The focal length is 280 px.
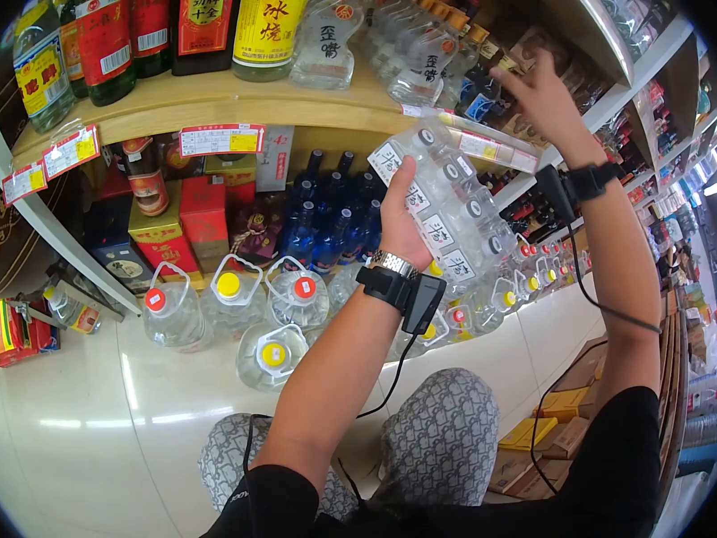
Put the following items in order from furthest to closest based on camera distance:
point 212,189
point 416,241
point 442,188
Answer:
point 212,189, point 416,241, point 442,188

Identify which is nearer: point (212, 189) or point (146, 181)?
point (146, 181)

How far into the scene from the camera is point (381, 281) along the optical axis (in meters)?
0.312

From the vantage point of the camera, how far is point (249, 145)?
0.857ft

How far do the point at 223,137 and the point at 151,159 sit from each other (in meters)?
0.204

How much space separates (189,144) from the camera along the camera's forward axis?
8.90 inches

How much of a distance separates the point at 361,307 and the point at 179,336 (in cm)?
44.8

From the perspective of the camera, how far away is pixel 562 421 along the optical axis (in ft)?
2.519

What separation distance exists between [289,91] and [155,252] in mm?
437

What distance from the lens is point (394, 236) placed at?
31.4 centimetres

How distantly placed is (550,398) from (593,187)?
121.3cm

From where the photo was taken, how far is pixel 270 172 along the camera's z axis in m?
0.588

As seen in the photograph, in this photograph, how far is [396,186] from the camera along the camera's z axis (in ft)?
0.952

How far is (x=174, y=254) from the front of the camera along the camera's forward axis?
0.502 m

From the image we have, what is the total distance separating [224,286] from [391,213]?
0.336m

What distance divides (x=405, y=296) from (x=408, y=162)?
0.152 metres

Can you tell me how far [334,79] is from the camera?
26.5 cm

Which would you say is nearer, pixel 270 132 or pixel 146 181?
pixel 146 181

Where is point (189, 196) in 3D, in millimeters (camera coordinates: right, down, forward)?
(-338, -148, 465)

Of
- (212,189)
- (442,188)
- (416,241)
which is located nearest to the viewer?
(442,188)

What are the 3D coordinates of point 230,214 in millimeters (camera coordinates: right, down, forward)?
(-299, -128, 585)

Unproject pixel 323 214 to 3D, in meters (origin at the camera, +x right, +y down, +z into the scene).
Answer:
(-0.092, -0.143, 0.710)

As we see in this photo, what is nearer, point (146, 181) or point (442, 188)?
point (442, 188)
